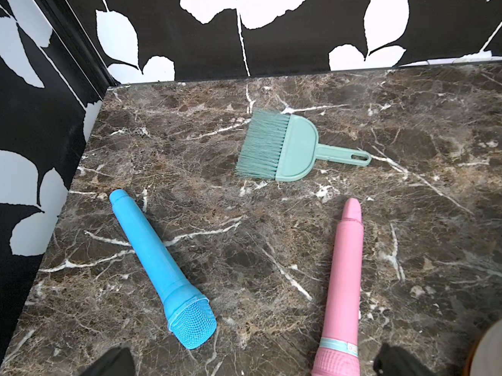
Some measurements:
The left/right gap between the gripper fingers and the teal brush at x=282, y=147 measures 43 mm right.
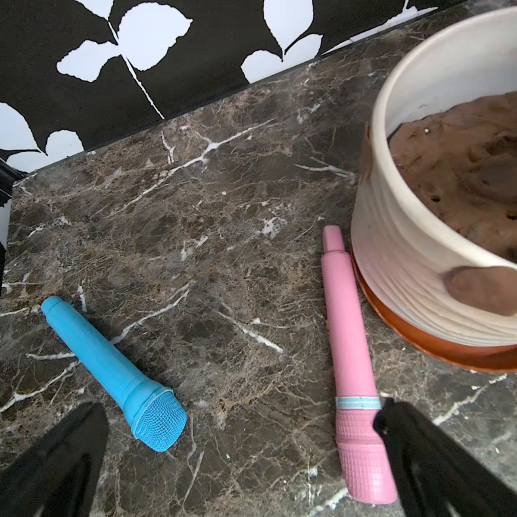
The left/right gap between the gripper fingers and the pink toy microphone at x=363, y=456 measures 95 mm right.
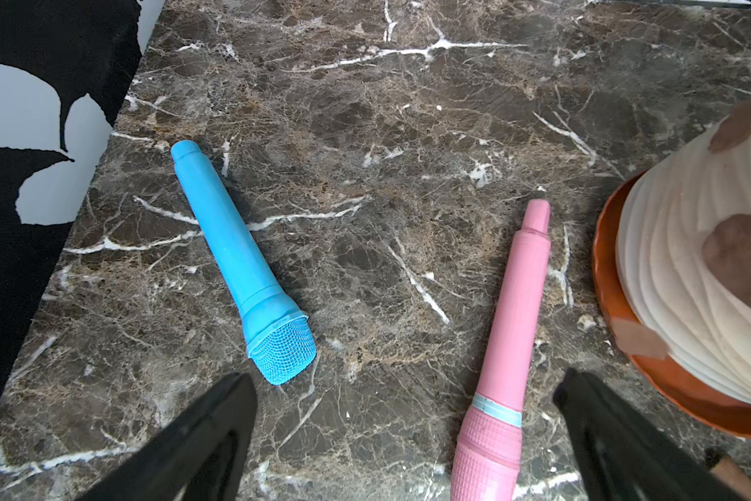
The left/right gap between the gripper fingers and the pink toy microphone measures 54 mm right.
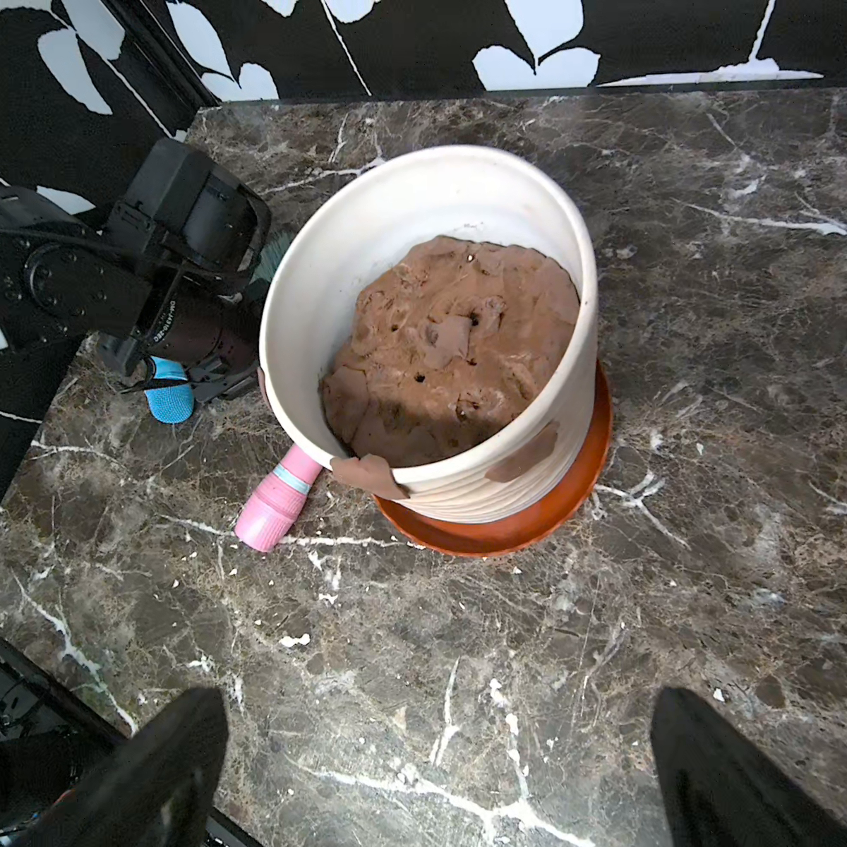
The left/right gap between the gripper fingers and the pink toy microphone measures 140 mm left.
